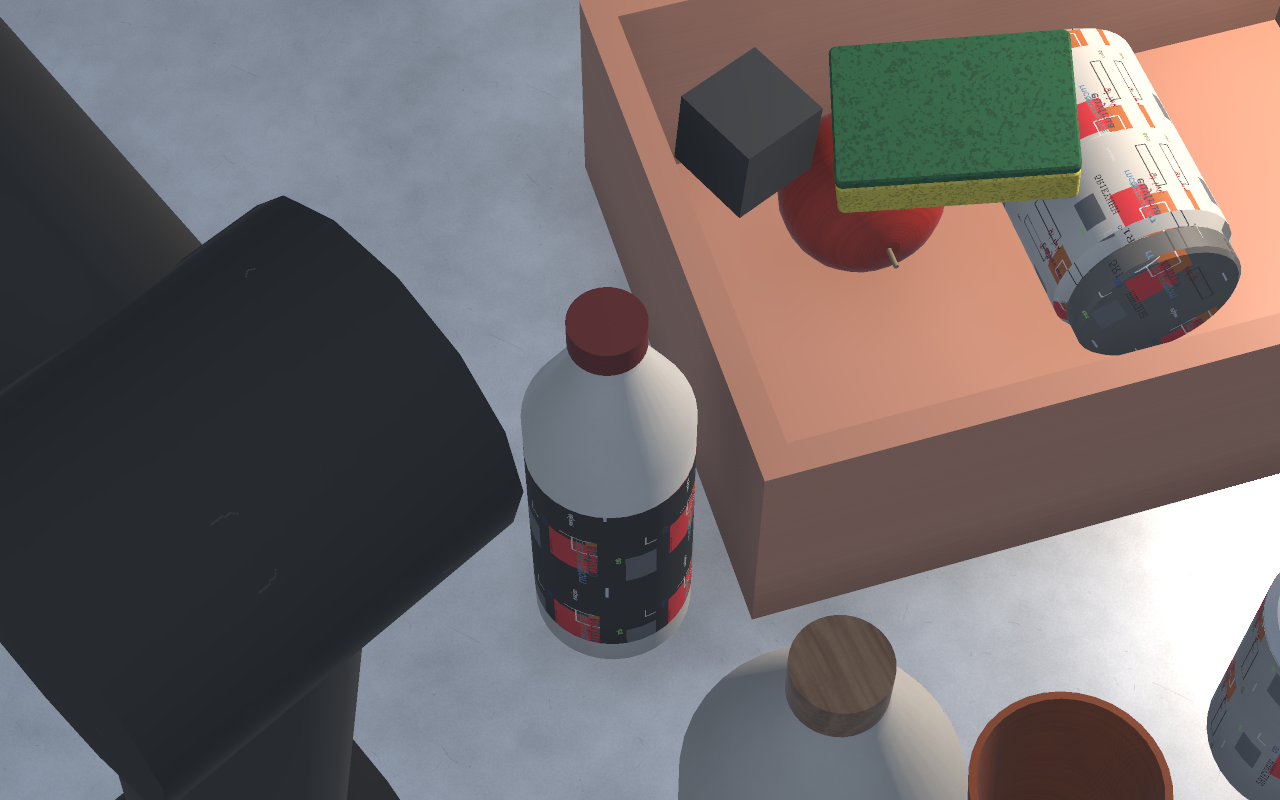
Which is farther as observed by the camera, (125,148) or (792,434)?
(125,148)

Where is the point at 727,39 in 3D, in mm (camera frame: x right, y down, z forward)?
(40, -167, 1026)

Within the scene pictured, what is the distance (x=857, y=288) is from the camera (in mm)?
1054

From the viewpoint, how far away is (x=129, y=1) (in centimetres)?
115.5

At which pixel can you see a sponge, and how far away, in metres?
[954, 121], 0.964 metres

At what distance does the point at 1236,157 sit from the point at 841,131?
0.793 ft

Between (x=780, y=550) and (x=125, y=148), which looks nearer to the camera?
(x=780, y=550)

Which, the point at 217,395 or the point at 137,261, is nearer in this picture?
the point at 217,395

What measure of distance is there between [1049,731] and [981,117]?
0.897 ft

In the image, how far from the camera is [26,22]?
114.7cm

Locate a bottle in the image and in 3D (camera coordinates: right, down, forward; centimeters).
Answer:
[610,482], at (-1.1, 3.1, 82.9)

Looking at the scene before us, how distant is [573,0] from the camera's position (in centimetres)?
115.5

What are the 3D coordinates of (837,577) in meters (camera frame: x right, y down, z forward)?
(0.085, 0.076, 0.955)

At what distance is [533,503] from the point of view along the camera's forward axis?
877mm

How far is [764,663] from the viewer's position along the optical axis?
674 mm

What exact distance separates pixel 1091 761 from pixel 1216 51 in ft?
1.425

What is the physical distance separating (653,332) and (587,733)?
19.5 cm

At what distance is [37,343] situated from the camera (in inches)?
16.28

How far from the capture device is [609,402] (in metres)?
0.811
